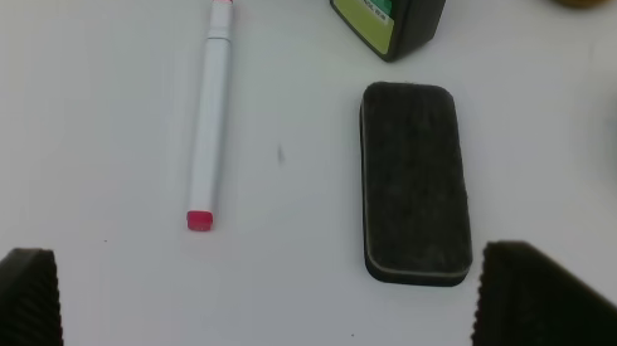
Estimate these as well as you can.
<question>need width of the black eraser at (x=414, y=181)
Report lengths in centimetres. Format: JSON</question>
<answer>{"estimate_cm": 5.1}</answer>
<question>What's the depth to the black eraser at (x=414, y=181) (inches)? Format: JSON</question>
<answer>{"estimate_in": 15.1}</answer>
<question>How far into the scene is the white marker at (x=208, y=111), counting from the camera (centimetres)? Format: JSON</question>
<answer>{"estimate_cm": 42.1}</answer>
